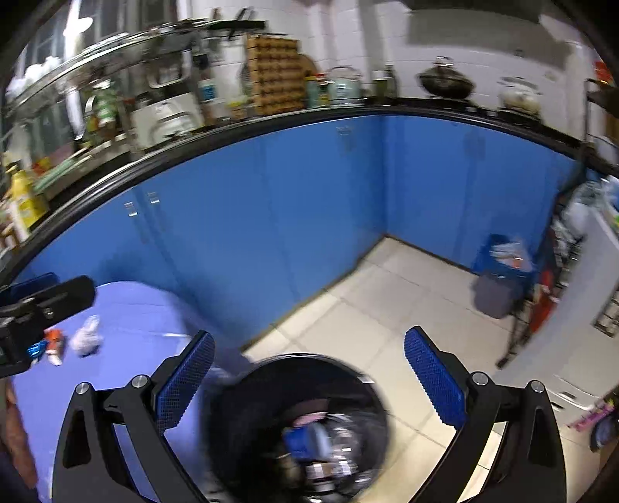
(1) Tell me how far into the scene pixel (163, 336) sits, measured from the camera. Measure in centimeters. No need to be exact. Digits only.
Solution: 26
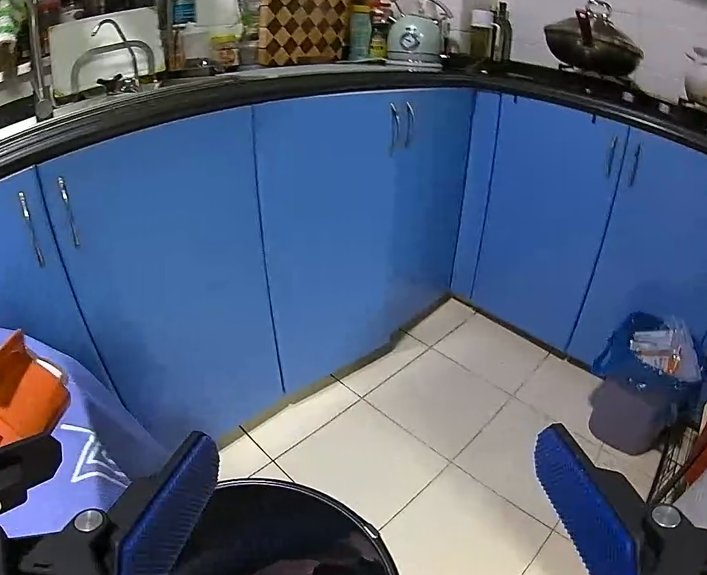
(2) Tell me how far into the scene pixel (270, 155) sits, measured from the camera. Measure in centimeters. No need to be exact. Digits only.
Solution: 72
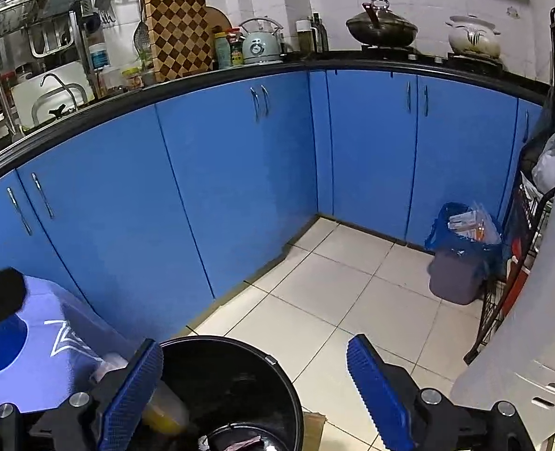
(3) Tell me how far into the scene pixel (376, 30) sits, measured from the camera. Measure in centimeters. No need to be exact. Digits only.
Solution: 95
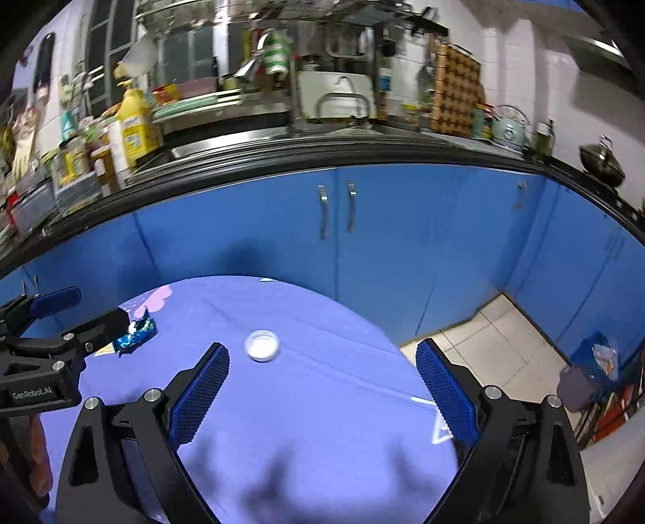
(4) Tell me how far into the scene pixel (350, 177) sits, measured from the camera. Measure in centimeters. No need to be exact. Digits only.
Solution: 44
